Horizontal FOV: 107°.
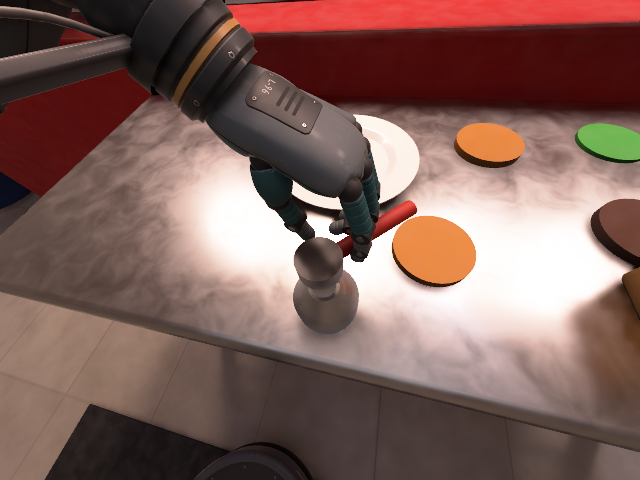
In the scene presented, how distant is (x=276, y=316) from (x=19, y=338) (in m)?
1.785

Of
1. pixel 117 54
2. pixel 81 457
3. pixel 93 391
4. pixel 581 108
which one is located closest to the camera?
pixel 117 54

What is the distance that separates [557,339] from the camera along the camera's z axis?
0.878 feet

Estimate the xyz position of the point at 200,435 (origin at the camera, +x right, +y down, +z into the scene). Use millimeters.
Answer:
(-471, 771, 939)

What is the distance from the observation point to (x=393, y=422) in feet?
2.978

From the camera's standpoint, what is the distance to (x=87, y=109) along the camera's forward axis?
88.3cm

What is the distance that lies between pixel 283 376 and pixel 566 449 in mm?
1041

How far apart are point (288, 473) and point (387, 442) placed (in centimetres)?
39.6

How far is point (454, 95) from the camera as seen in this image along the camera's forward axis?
584mm

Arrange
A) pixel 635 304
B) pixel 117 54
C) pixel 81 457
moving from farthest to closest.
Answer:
pixel 81 457
pixel 635 304
pixel 117 54

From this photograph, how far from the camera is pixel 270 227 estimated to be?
1.271ft

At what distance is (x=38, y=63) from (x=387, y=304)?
0.324 metres

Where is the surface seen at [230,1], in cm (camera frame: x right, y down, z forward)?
(-18.3, -48.7, 48.6)

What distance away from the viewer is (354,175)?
149 millimetres

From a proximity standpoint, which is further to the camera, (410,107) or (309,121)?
(410,107)

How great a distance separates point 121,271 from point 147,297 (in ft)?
0.243

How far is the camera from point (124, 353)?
1.133 m

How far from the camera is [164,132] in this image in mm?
565

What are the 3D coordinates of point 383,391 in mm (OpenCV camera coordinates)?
(257, 612, 962)

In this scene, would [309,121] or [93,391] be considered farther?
[93,391]

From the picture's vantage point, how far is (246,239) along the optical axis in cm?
37.9

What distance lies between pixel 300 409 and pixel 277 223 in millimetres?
905

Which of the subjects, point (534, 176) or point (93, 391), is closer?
point (534, 176)
